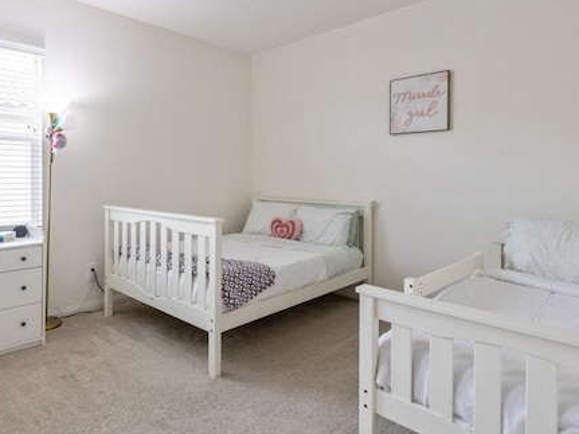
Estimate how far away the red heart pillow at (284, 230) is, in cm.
333.0
